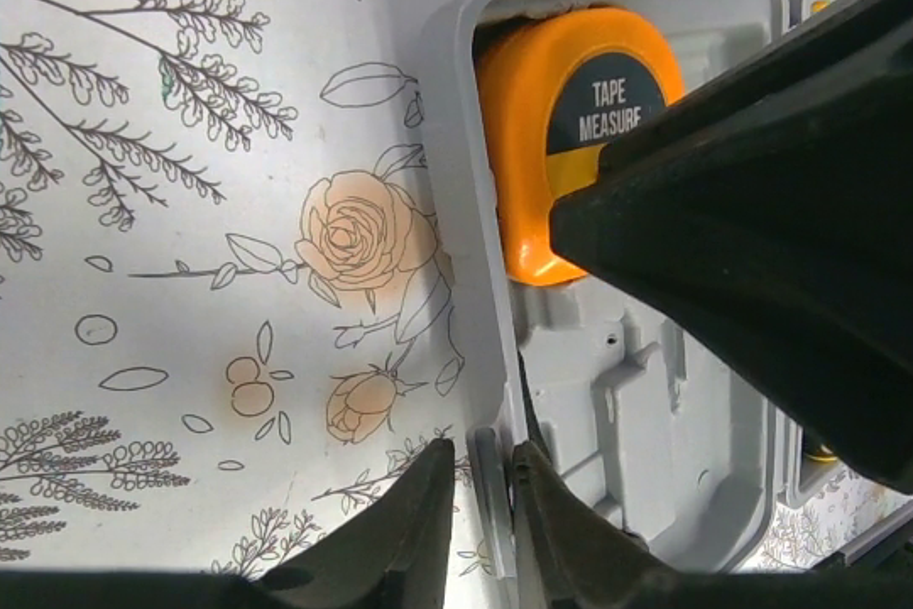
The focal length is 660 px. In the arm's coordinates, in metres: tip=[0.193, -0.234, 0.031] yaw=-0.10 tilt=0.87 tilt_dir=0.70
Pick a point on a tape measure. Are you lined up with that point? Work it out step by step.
Tape measure: pixel (572, 80)
Spot straight below the gripper: (420, 424)
Offset right in the image: about 0.022 m
Offset up in the image: about 0.081 m
Image right, in the arm's axes = (cos(yaw), sin(yaw)) = (cos(-0.10), sin(-0.10)) = (0.995, -0.100)
Image up, in the arm's axes = (-sin(yaw), cos(yaw)) = (0.100, 0.995)
Move = offset right * image right + offset up * image up = 0.022 * (0.995, -0.100) + 0.081 * (0.100, 0.995) = (0.030, 0.078) m
Goal = tip + move = (0.193, -0.234) + (0.030, 0.078) = (0.223, -0.156) m
Distance to move = sqrt(0.030^2 + 0.078^2) = 0.084 m
Lined up (within 0.02 m)? 0.084 >= 0.02, so no
